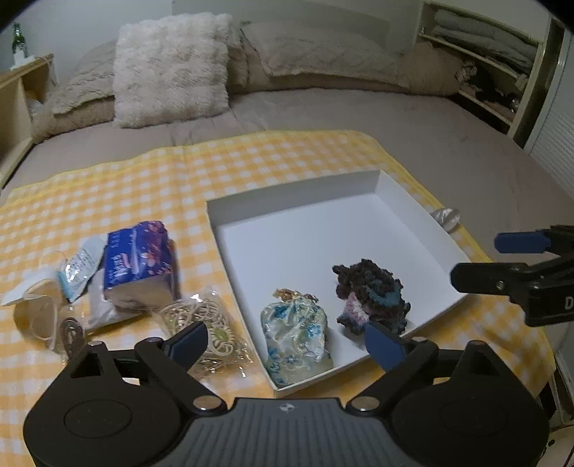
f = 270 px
Suppose the camera faces due south. Is the floral fabric pouch located at (293, 323) on the east or west side of the blue tissue pack located at (138, 260)?
west

Would pushing the blue tissue pack located at (138, 260) away from the floral fabric pouch located at (293, 323) send it rightward in this image?
no

